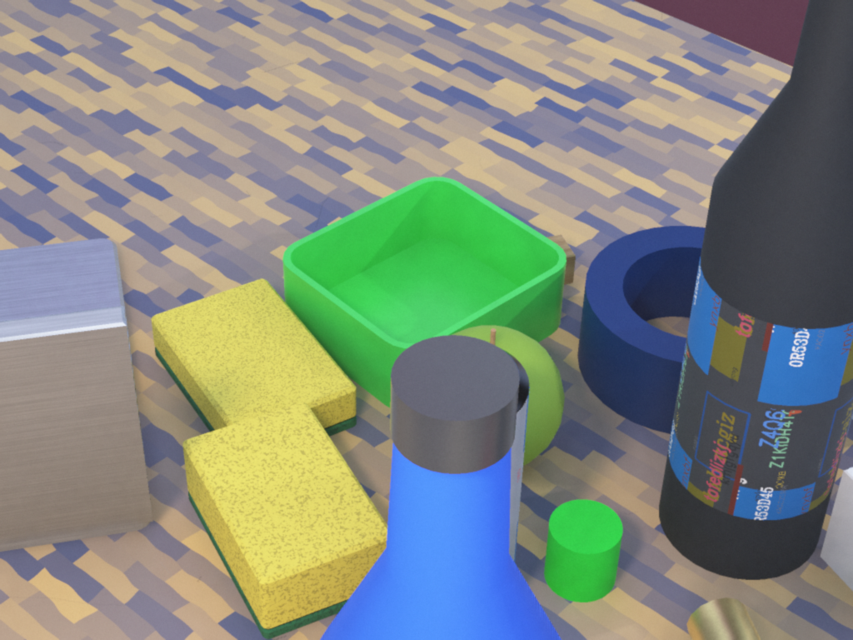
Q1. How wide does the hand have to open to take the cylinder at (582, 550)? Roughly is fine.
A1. approximately 3cm

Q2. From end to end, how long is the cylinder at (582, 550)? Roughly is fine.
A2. approximately 5cm

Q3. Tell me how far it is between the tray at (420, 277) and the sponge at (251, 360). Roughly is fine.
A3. approximately 13cm

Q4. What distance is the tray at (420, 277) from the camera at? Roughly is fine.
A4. approximately 87cm

